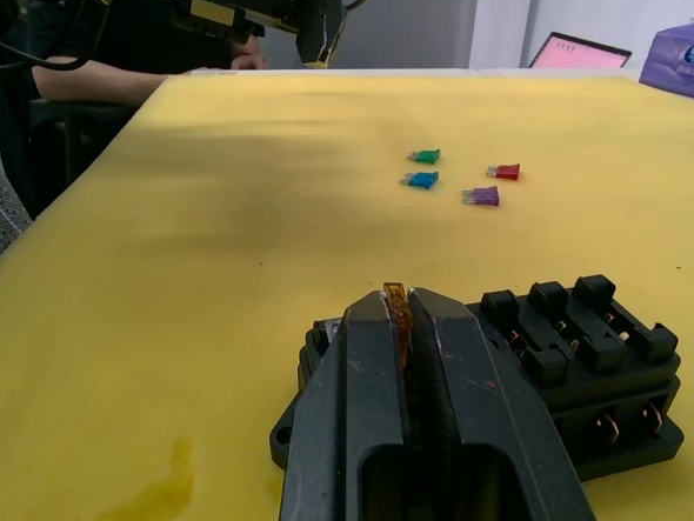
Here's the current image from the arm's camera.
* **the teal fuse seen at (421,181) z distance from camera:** 254 mm
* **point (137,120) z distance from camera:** 360 mm
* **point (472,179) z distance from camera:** 261 mm
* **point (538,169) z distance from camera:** 273 mm
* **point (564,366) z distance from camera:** 103 mm
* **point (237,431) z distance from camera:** 121 mm
